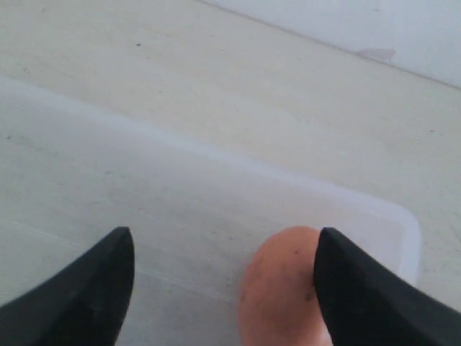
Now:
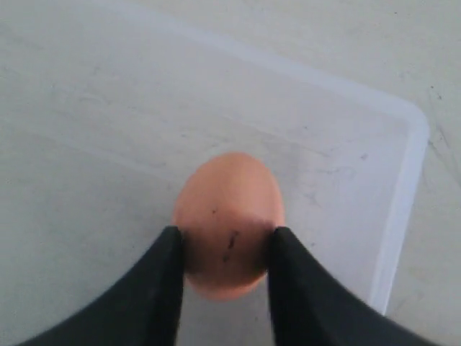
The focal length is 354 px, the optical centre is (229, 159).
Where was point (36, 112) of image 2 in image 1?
[92, 205]
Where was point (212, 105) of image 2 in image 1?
[256, 206]
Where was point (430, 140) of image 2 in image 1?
out of view
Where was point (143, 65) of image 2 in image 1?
[194, 165]
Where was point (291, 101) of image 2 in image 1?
[332, 206]
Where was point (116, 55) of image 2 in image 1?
[170, 154]
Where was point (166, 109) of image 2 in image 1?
[213, 208]
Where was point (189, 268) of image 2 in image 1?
on the gripper
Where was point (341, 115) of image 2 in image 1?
[380, 223]
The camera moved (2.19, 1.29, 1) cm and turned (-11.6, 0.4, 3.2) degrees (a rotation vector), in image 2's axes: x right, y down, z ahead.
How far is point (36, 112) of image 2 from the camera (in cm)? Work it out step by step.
In image 1: (92, 205)
Lens distortion: small
Without the rotation = (92, 205) rotated by (11.6, -0.4, -3.2) degrees = (91, 141)
Shift in x = 91 - 36 = 55 px
Pixels from centre = 91 - 229 = -138 px
Depth = (focal length · move right - pixels from centre · move ahead) / shift = (354 · 2.19 - (-138) · 1) / 55 = (775.26 - (-138)) / 55 = 913.26 / 55 = 16.6 cm
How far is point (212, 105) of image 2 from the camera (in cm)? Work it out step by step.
In image 1: (256, 206)
Lens distortion: small
Without the rotation = (256, 206) rotated by (11.6, -0.4, -3.2) degrees = (254, 133)
Shift in x = 254 - 212 = 42 px
Pixels from centre = 254 - 229 = 25 px
Depth = (focal length · move right - pixels from centre · move ahead) / shift = (354 · 2.19 - 25 · 1) / 42 = (775.26 - 25) / 42 = 750.26 / 42 = 17.9 cm
